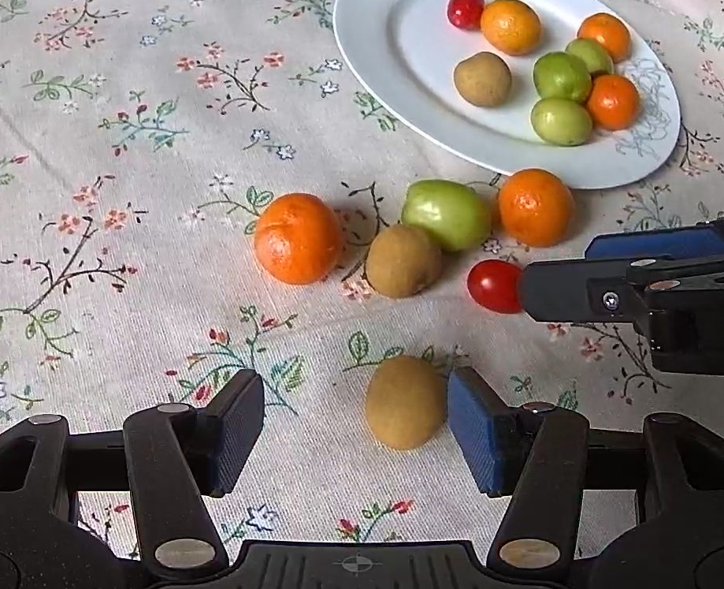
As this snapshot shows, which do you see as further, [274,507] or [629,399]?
[629,399]

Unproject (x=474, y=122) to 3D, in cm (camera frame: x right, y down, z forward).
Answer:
(5.3, -8.0, 26.6)

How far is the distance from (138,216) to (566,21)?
0.934 ft

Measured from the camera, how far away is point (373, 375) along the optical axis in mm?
186

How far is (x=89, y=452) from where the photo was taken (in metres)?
0.091

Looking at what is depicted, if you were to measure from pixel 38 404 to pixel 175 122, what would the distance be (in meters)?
0.139

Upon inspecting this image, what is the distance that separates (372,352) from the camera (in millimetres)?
208

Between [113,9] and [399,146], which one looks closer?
[399,146]

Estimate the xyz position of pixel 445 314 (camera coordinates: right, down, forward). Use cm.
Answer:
(3.1, 0.8, 21.9)

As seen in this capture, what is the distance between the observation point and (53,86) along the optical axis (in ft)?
0.828

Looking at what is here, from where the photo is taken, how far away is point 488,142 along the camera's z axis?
255mm

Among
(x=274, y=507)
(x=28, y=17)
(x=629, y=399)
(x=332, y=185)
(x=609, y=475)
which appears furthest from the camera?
(x=28, y=17)

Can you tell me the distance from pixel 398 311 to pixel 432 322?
0.014 meters

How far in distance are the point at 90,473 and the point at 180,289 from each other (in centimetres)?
12.6

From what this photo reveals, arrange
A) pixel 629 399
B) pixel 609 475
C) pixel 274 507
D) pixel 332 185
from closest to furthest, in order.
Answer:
1. pixel 609 475
2. pixel 274 507
3. pixel 629 399
4. pixel 332 185

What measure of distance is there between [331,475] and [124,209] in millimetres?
132

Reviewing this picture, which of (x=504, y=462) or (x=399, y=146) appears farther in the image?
(x=399, y=146)

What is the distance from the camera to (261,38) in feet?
0.937

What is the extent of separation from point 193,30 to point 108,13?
56mm

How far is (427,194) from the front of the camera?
22.2cm

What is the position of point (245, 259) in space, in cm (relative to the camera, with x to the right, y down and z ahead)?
(-4.5, -1.3, 22.2)

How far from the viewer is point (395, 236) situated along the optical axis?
0.209m

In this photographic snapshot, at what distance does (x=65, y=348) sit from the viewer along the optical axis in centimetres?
19.1
